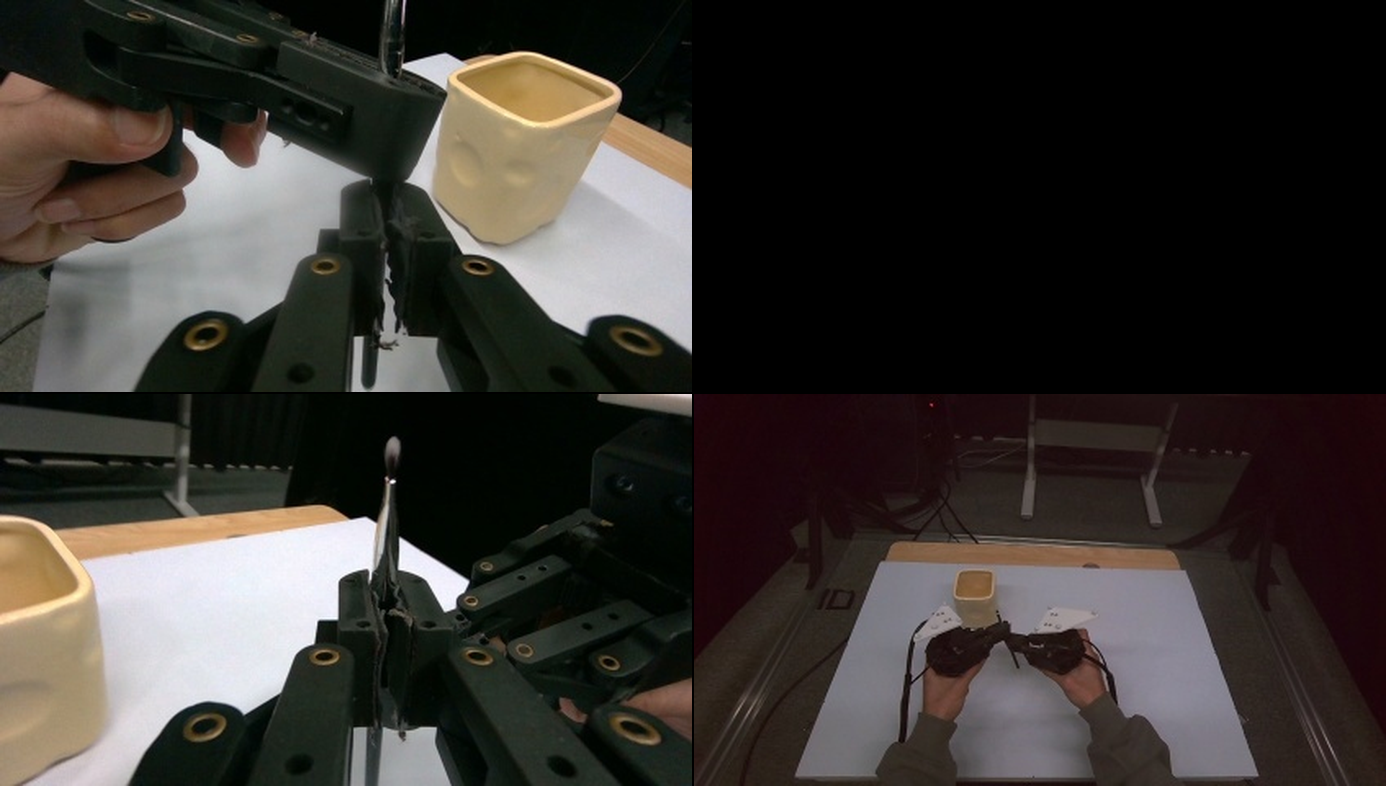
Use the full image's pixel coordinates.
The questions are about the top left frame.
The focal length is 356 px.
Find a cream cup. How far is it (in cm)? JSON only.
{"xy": [523, 148], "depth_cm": 19.9}
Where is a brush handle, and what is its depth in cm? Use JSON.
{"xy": [394, 39], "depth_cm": 7.0}
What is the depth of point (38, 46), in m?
0.090
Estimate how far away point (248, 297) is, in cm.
25.0
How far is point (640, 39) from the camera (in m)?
1.206
